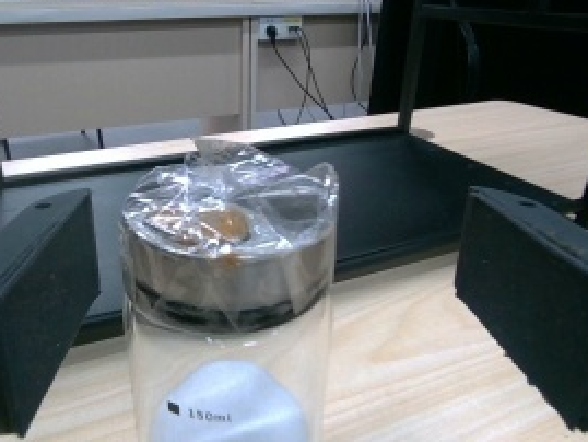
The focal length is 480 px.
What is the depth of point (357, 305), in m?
0.252
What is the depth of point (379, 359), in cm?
21.6
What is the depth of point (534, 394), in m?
0.197
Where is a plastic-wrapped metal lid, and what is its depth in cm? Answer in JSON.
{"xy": [213, 265], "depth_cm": 10.0}
